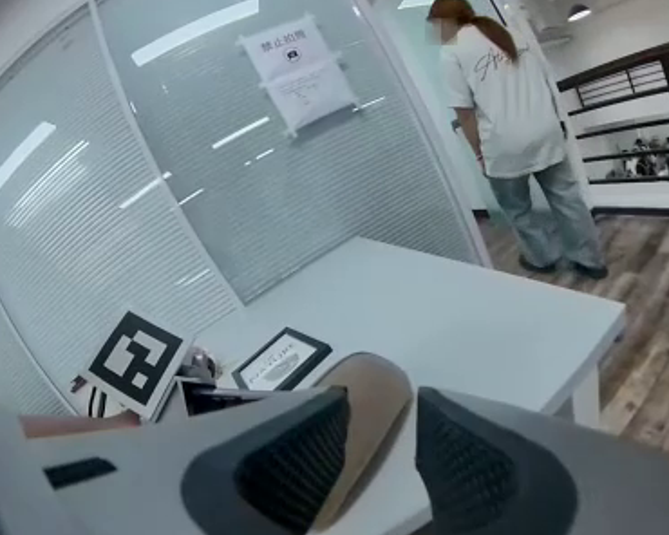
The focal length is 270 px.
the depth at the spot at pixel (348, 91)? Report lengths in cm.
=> 104.4
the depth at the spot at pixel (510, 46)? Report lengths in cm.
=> 76.8
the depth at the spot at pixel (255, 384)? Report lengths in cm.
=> 45.6
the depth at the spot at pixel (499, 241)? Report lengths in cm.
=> 190.3
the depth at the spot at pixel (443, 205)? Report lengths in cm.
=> 122.3
